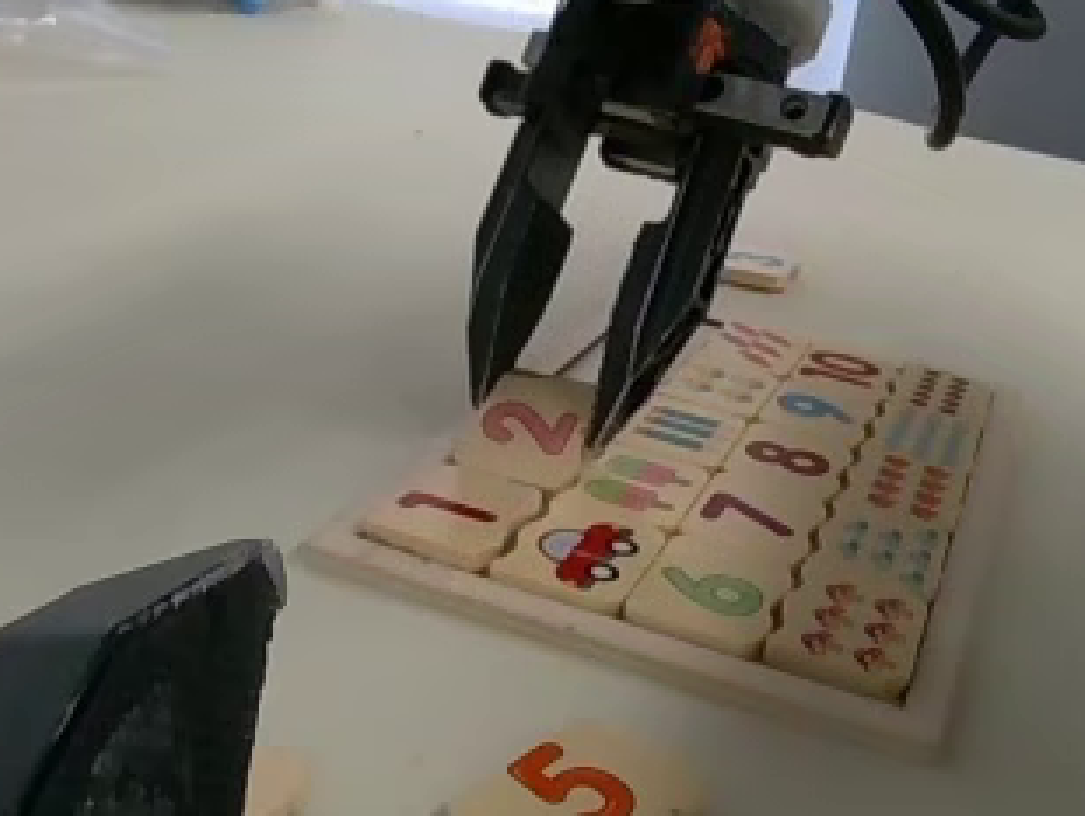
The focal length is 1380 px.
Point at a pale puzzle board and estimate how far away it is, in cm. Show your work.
Position in the image: (771, 544)
Endpoints: (468, 420), (983, 579)
Apparent span = √((983 - 468)² + (579 - 420)²) = 539 px
Physical span ≈ 12.8 cm
Distance = focal length × physical span / apparent span = 1380 × 12.8 / 539 = 32.8 cm
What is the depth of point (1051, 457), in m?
0.39
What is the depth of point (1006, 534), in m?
0.34
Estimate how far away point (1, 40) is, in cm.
61.8
